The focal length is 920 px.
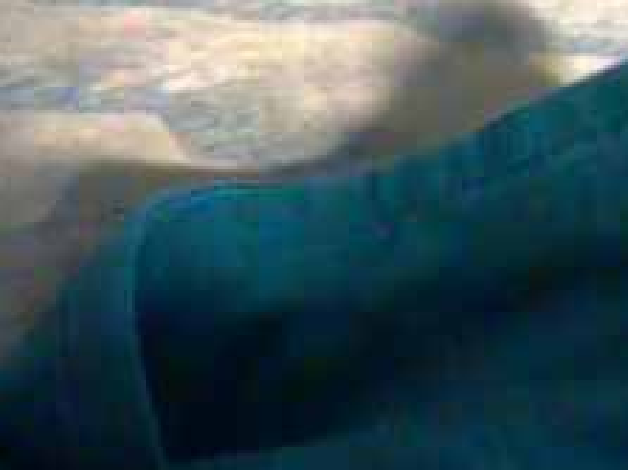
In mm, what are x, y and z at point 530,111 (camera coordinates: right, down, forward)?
(27, -16, 134)

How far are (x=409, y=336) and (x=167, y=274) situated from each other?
3.2 cm

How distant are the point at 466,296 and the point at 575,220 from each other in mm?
17

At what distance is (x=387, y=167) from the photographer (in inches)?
4.99

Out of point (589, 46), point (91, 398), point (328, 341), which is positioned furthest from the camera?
point (589, 46)

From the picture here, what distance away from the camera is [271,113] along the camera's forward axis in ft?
0.430

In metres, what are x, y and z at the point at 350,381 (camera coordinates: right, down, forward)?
(0.004, 0.018, 0.116)

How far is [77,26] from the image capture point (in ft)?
0.392

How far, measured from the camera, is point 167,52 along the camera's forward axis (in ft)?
0.410

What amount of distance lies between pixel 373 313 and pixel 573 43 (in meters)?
0.068

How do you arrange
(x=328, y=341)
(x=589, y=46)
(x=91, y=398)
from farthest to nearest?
1. (x=589, y=46)
2. (x=328, y=341)
3. (x=91, y=398)

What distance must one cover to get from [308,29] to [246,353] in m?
0.051

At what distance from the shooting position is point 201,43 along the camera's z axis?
128mm

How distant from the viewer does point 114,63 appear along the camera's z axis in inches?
4.75

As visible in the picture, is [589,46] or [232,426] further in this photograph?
[589,46]

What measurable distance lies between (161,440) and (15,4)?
0.193ft

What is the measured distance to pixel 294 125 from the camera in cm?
13.2

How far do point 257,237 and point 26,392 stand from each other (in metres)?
0.035

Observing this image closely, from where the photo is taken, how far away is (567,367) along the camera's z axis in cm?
12.4

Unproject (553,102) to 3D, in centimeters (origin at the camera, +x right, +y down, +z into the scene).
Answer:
(3.0, -1.7, 13.4)

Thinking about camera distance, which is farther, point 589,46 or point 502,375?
point 589,46

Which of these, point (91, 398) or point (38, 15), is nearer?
point (91, 398)

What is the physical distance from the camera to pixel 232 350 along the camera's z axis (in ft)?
0.360
